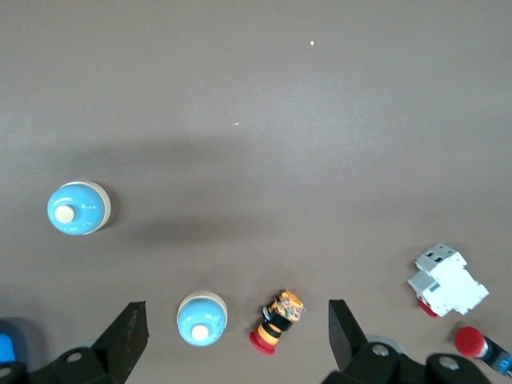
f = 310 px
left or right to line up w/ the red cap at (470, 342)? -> right
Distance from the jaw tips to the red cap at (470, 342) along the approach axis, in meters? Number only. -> 0.216
